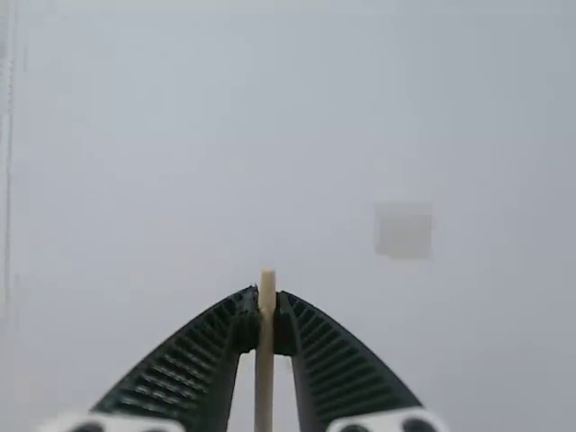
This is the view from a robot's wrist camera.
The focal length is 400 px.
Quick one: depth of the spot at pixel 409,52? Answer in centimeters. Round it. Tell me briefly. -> The spot at pixel 409,52 sits 42 centimeters from the camera.
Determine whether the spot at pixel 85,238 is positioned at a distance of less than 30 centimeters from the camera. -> No.
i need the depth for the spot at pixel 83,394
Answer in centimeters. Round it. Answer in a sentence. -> Seen from the camera, the spot at pixel 83,394 lies at a depth of 50 centimeters.
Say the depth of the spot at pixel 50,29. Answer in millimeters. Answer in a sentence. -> The spot at pixel 50,29 has a depth from the camera of 482 millimeters.
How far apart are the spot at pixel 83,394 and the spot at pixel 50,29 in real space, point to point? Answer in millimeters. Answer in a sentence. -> The 3D distance between the spot at pixel 83,394 and the spot at pixel 50,29 comes to 445 millimeters.
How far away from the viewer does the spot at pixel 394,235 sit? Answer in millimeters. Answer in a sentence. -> The range from the camera to the spot at pixel 394,235 is 432 millimeters.
